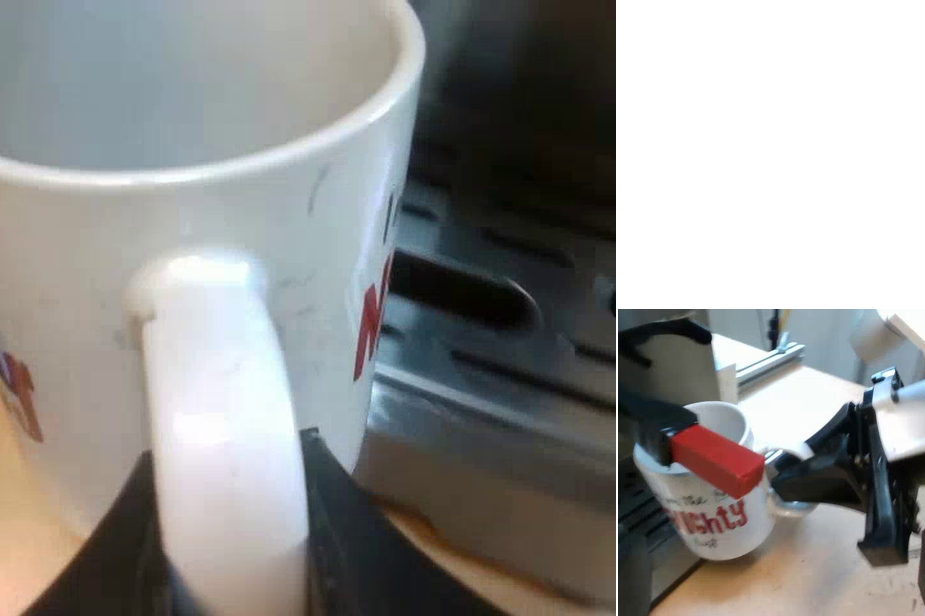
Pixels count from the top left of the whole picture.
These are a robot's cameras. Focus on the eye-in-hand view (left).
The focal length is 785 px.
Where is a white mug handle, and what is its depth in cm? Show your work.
Pixel: (223, 438)
Edges: (153, 449), (297, 429)
Size in the image = sqrt((297 - 153)^2 + (449 - 429)^2) = 145 px
Physical size ≈ 1.7 cm
Distance from the camera = focal length * physical size / size in the image = 785 * 1.7 / 145 = 9.2 cm
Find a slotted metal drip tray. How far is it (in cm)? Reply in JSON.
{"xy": [487, 335], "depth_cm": 22.2}
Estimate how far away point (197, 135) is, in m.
0.177
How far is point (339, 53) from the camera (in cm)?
15.0
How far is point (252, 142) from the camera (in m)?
0.172
